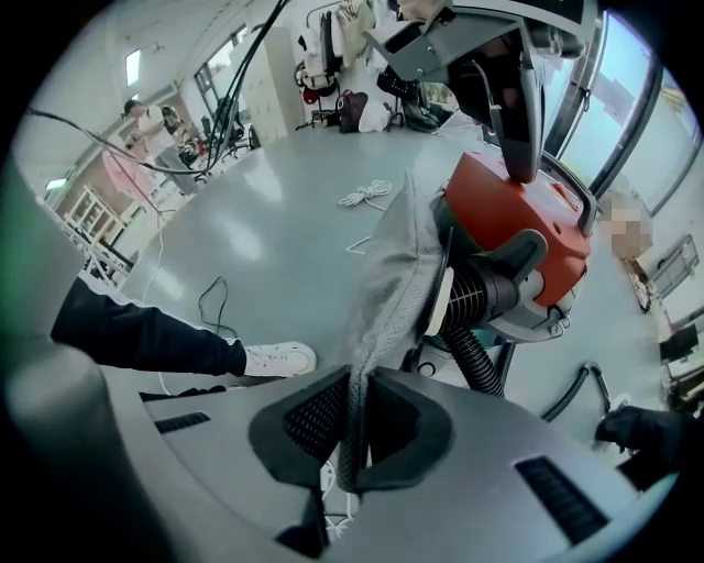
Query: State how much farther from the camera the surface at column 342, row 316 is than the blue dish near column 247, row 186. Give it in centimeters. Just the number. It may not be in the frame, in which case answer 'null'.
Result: null
